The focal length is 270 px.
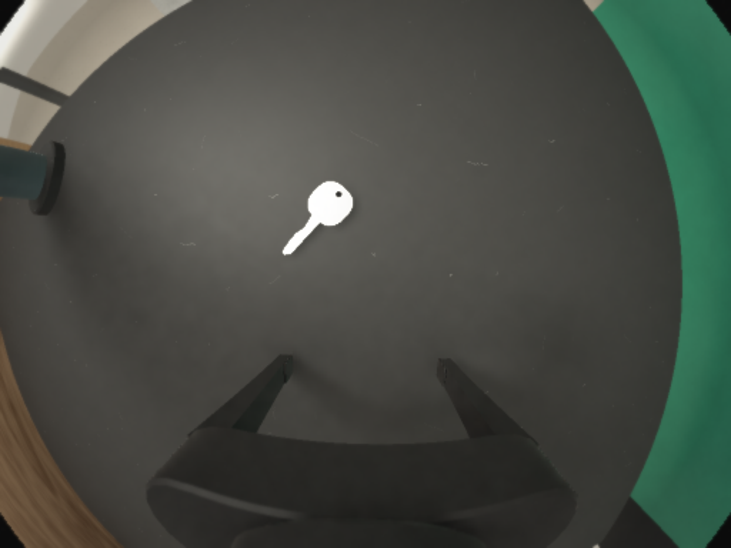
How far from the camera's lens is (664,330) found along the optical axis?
0.521 feet

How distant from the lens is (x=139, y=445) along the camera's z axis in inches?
6.82

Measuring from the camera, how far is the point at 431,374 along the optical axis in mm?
161

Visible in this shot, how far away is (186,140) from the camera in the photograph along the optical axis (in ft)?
0.49

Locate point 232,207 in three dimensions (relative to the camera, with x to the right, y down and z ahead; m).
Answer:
(-0.084, -0.042, 0.153)

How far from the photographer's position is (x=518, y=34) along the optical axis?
13.8 cm

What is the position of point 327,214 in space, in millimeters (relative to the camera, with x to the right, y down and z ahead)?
(-21, -33, 150)

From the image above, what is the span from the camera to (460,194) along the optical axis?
15.2 cm

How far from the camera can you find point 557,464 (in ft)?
0.56

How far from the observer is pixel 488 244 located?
15.4cm
